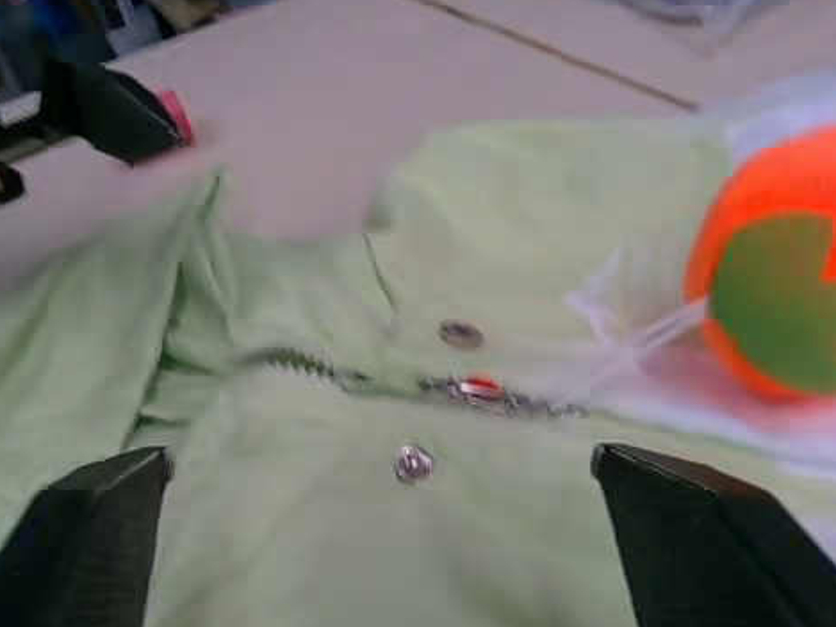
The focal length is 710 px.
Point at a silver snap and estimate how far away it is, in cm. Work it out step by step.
Position in the image: (462, 333)
Opposite edges: (439, 328), (481, 342)
Size in pixels = √((481 - 439)² + (342 - 328)²) = 44 px
Actual size ≈ 1.5 cm
Distance from the camera = focal length × actual size / size in pixels = 710 × 1.5 / 44 = 24.2 cm
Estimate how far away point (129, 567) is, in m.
0.084
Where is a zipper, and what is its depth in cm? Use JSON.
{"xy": [482, 394], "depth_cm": 20.7}
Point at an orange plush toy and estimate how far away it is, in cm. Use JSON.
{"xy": [794, 269], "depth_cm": 15.9}
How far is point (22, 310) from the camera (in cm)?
27.0
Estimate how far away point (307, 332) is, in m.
0.241
